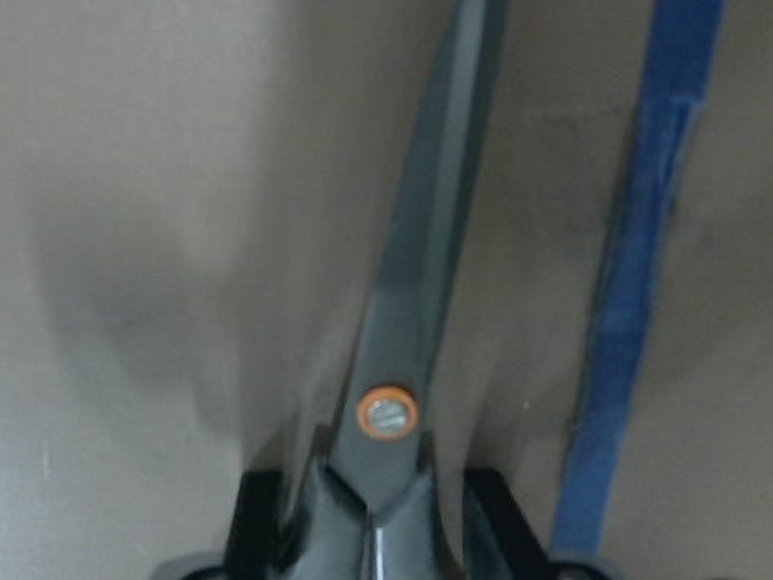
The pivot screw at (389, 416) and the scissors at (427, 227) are 0.04m apart.
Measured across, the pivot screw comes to 0.01m.
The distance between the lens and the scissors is 0.12m.
